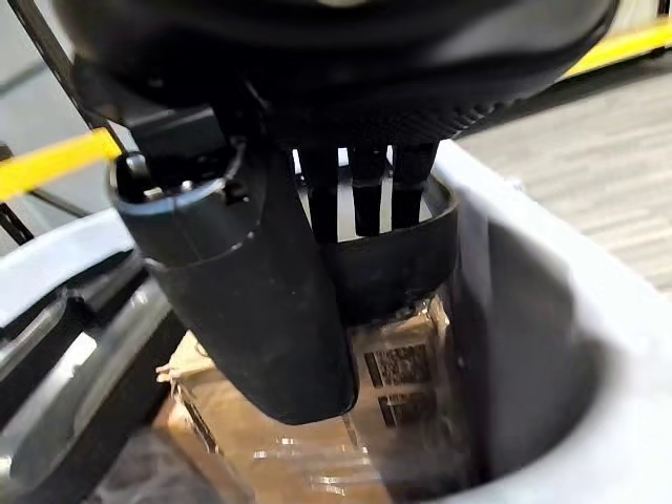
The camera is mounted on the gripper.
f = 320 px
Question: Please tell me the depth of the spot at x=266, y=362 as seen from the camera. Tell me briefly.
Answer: From the lens, the spot at x=266, y=362 is about 7.7cm away.

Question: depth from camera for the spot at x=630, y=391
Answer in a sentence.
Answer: Along the camera's viewing axis, the spot at x=630, y=391 is 8.2cm out.

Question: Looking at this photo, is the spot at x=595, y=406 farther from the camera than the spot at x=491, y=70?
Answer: yep

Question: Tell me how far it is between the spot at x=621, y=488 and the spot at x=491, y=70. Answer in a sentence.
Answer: A straight line from the spot at x=621, y=488 to the spot at x=491, y=70 would be 8.8cm long.

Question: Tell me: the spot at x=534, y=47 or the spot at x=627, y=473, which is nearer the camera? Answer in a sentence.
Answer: Of the spot at x=534, y=47 and the spot at x=627, y=473, the camera is closer to the spot at x=534, y=47.

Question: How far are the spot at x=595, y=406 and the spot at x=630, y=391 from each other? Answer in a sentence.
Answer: A string stretched from the spot at x=595, y=406 to the spot at x=630, y=391 would measure 0.9cm.

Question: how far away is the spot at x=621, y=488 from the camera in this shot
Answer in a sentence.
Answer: The distance from the camera to the spot at x=621, y=488 is 6.6cm.

